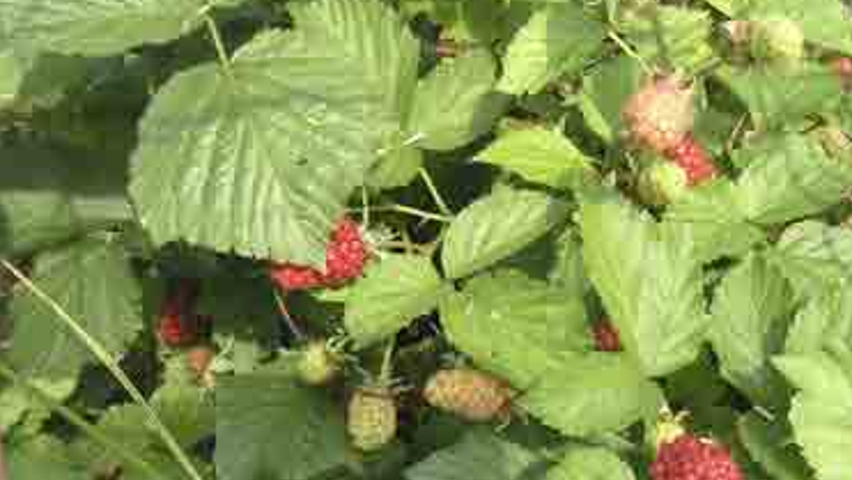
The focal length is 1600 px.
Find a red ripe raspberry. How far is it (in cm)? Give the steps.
Position in the image: (336, 262)
Opposite edges: (281, 288), (366, 242)
Apparent size = √((366 − 281)² + (288 − 242)²) = 97 px
Physical size ≈ 2.4 cm
Distance = focal length × physical size / apparent size = 1600 × 2.4 / 97 = 39.6 cm
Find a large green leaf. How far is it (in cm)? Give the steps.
Position in the image: (260, 150)
Opposite edges: (141, 212), (373, 88)
Apparent size = √((373 − 141)² + (212 − 88)²) = 263 px
Physical size ≈ 6.0 cm
Distance = focal length × physical size / apparent size = 1600 × 6.0 / 263 = 36.5 cm
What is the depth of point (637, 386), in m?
0.360
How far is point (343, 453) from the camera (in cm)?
40.1
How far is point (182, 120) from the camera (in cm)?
36.4
